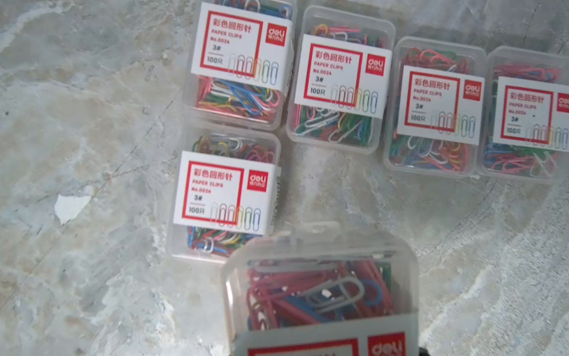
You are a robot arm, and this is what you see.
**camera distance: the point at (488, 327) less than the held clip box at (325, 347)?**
No.

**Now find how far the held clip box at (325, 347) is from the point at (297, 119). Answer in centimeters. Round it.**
~11 cm.

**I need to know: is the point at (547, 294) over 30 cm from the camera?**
No.

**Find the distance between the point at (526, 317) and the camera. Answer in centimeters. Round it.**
~16 cm.

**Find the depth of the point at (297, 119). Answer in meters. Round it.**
~0.16 m.

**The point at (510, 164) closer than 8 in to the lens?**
Yes.

